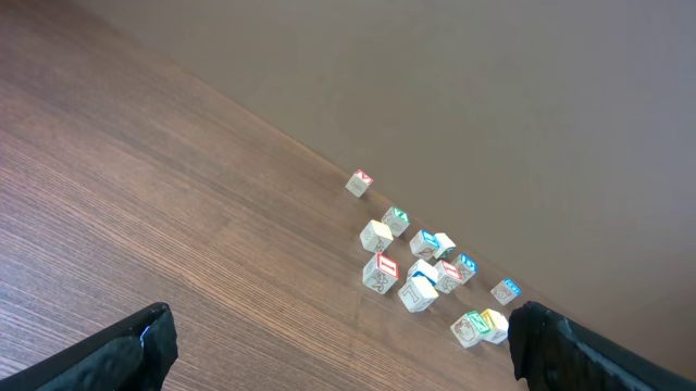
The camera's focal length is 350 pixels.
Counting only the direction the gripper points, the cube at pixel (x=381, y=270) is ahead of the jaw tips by 25.3 centimetres.
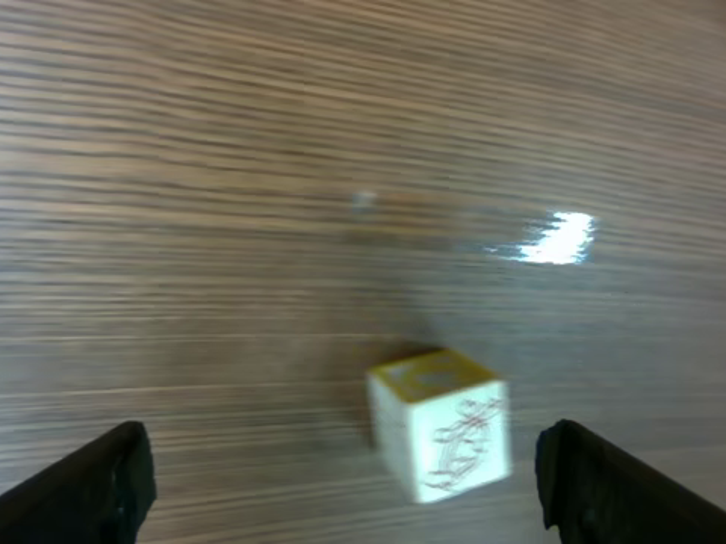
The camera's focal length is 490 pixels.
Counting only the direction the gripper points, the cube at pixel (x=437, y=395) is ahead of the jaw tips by 3.2 centimetres.
